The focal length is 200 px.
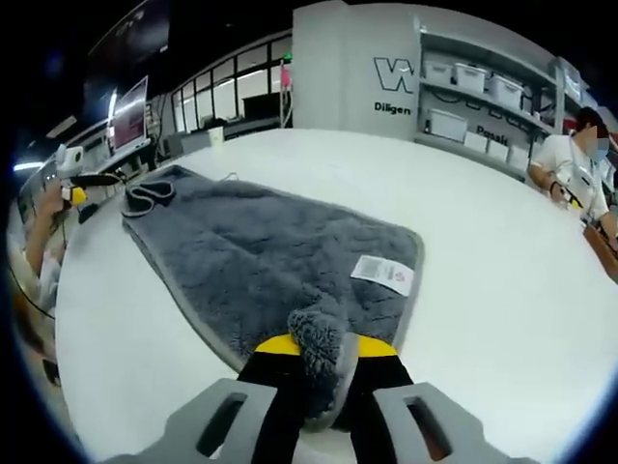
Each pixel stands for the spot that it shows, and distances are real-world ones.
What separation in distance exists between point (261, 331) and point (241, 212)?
6.76 inches

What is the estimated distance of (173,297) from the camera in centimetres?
14.6

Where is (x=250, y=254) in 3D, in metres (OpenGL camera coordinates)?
(-0.063, -0.013, -0.177)

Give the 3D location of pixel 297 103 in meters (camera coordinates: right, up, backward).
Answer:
(-0.302, 1.863, -2.321)

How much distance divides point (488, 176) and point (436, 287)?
0.62 m

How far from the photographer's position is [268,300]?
135 mm

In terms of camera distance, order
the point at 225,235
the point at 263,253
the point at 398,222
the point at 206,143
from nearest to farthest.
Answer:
the point at 263,253
the point at 225,235
the point at 398,222
the point at 206,143

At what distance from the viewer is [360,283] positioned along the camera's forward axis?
152mm

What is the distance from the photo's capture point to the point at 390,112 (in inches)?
79.90

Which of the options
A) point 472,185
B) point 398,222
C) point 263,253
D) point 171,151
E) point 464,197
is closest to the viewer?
point 263,253

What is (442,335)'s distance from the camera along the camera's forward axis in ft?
0.39

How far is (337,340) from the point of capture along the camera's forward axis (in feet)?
0.25

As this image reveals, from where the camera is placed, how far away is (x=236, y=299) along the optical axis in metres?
0.14

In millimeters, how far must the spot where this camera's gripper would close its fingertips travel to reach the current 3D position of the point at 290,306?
33

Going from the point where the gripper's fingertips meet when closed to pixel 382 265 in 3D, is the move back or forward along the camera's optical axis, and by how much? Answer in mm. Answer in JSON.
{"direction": "forward", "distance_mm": 41}

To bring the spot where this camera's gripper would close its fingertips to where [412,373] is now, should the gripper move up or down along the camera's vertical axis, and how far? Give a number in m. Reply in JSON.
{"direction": "down", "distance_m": 0.030}

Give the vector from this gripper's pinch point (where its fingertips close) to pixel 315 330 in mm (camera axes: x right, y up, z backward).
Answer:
(-13, 16, 44)

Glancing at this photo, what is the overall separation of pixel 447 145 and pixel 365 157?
1665mm

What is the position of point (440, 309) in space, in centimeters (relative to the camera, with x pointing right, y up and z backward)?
(9.8, -5.6, -13.9)

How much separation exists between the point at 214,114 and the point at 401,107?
4.43 metres

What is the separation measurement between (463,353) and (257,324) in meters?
0.15

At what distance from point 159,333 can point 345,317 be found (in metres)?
0.15

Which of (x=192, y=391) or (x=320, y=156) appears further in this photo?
(x=320, y=156)

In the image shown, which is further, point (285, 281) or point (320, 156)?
point (320, 156)

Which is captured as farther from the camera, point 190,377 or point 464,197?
point 464,197

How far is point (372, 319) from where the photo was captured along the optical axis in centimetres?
12.7

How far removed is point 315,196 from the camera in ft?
0.97
